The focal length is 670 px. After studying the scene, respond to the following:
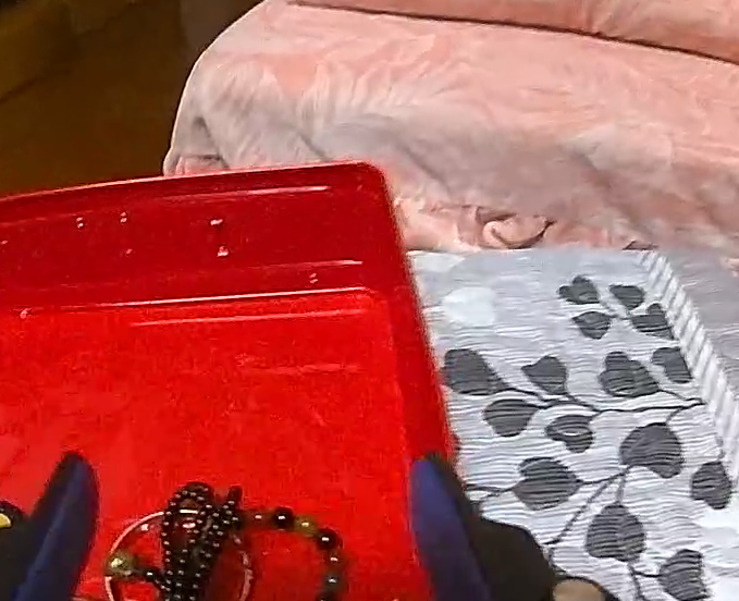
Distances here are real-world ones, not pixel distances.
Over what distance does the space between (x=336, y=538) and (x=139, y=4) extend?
2613 mm

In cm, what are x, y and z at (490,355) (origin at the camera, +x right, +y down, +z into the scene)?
(5.1, 2.3, 28.0)

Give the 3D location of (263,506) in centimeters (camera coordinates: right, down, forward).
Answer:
(-3.6, 7.3, 22.6)

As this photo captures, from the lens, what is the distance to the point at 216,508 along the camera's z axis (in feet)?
0.64

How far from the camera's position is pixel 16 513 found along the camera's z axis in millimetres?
207

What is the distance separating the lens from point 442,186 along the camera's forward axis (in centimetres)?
64.9

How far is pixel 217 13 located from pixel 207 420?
7.596 feet

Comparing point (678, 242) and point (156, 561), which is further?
point (678, 242)

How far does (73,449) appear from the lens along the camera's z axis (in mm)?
242

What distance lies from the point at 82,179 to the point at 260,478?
1.31 m

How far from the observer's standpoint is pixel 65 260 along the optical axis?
0.28 meters

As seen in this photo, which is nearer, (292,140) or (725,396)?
(725,396)

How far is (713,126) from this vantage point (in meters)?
0.60

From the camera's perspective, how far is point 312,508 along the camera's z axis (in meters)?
0.23

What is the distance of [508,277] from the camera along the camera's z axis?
0.32m

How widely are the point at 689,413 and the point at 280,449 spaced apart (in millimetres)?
168
